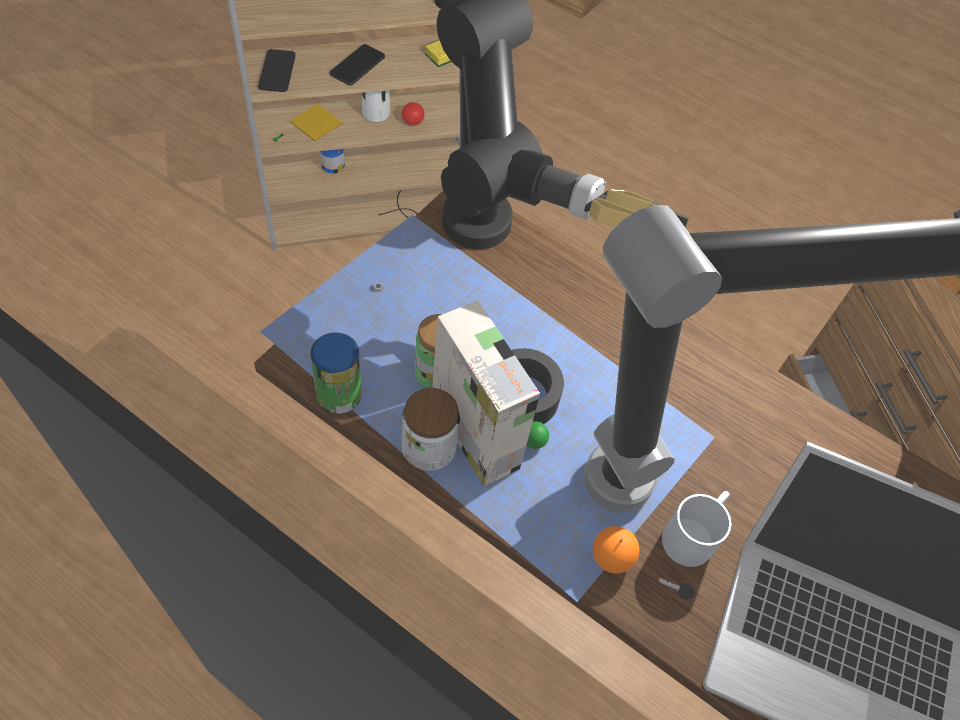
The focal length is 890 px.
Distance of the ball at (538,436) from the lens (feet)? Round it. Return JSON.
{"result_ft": 4}
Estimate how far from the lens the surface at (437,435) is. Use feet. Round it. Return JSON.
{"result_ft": 4}
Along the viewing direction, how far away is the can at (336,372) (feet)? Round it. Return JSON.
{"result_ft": 4}
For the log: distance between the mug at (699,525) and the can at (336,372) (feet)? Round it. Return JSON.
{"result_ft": 2}
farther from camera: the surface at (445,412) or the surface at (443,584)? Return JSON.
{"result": "surface at (443,584)"}
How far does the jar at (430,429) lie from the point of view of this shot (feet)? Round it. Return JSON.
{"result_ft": 4}
